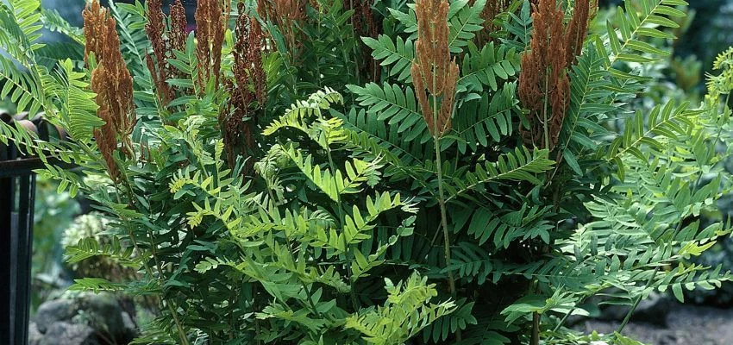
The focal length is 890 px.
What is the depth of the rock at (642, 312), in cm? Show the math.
Endpoints: (603, 307), (669, 312)
Real size: about 34.7 cm
Apparent size = sqrt((669 - 603)^2 + (312 - 307)^2) = 66 px
Distance from the camera = focal length * real size / apparent size = 890 * 34.7 / 66 = 467.9 cm
